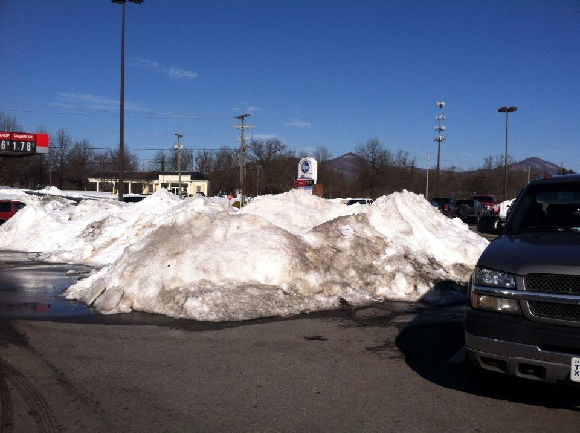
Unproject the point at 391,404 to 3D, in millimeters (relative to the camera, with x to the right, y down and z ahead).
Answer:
(898, 1664, 4629)

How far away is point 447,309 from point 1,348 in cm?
658

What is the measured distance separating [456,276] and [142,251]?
630cm

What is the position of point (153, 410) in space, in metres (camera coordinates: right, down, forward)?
(-1.18, 1.68, 4.53)

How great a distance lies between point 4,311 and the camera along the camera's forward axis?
28.1ft

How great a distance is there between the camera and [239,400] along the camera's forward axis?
473 cm

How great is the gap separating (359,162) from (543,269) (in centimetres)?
7577

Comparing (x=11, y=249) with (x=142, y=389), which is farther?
(x=11, y=249)

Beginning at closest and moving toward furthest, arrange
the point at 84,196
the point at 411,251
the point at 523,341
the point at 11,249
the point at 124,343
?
the point at 523,341
the point at 124,343
the point at 411,251
the point at 11,249
the point at 84,196

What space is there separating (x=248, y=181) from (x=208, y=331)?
70.7 m

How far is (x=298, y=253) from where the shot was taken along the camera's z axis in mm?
9625

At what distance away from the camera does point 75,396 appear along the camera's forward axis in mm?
4848

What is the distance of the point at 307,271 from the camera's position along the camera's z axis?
9.35 meters

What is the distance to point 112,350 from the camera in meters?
6.36

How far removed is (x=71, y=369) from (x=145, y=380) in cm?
96

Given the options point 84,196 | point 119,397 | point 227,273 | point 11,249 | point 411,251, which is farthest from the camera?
point 84,196

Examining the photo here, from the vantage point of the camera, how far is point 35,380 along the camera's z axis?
5.29 m

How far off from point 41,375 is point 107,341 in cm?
135

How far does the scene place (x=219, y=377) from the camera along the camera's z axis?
5363 mm

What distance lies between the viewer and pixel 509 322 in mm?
4168

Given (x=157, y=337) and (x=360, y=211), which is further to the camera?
(x=360, y=211)

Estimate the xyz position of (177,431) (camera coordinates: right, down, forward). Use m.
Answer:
(-0.89, 1.70, 4.12)

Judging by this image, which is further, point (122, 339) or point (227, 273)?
point (227, 273)
